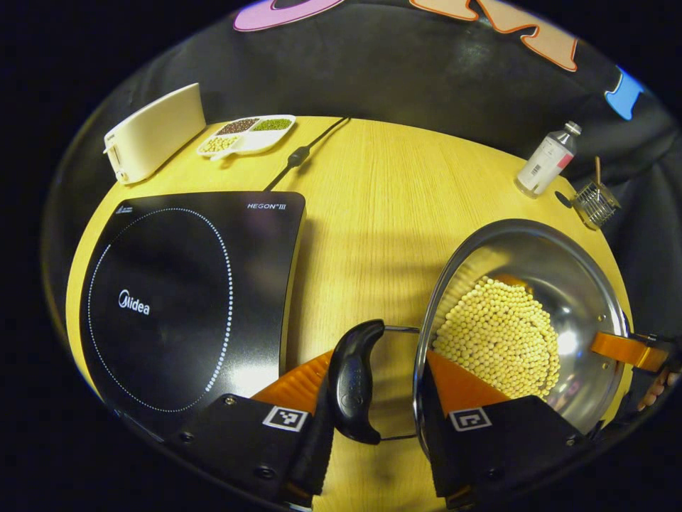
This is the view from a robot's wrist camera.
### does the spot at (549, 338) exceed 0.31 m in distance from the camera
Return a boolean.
False

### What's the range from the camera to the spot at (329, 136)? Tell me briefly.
Somewhere near 0.337 m.

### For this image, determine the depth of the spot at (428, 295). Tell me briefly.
0.195 m, roughly.

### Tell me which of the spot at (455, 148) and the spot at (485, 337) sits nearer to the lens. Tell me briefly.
The spot at (485, 337), it seems.

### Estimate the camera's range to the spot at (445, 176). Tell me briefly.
About 0.292 m from the camera.

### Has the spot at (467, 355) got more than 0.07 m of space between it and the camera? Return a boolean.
True

